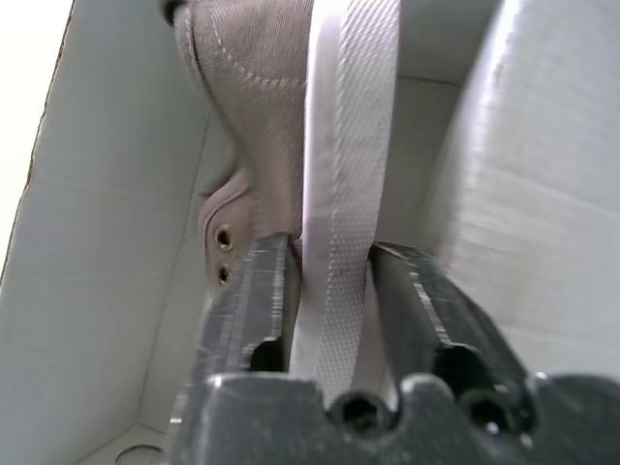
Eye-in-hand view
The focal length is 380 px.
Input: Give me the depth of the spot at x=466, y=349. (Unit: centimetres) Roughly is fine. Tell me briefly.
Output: The spot at x=466, y=349 appears at a camera distance of 6 cm.
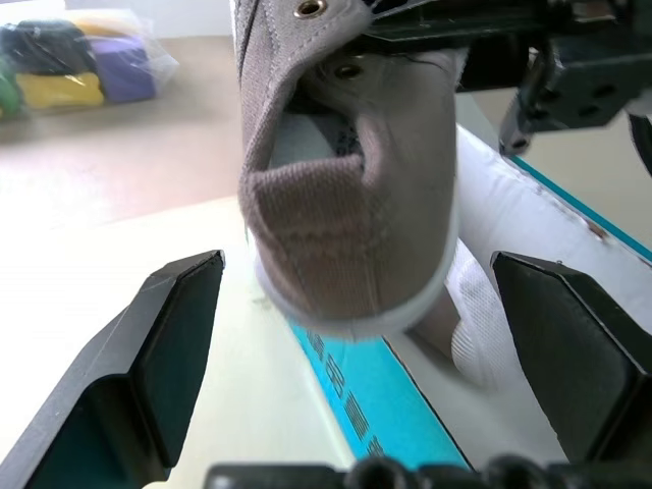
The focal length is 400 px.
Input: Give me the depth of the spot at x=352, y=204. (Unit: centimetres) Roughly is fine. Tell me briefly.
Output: The spot at x=352, y=204 appears at a camera distance of 7 cm.
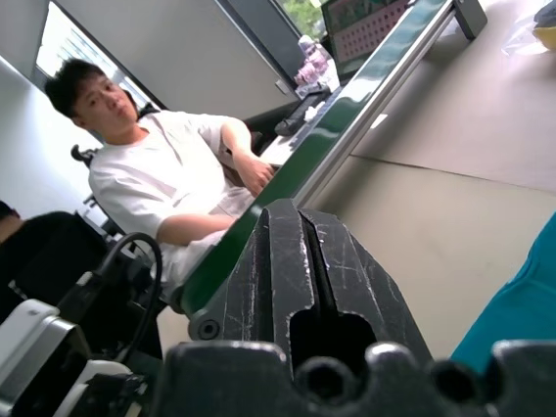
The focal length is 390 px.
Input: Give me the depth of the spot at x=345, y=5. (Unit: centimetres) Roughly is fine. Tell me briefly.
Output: The spot at x=345, y=5 appears at a camera distance of 69 cm.
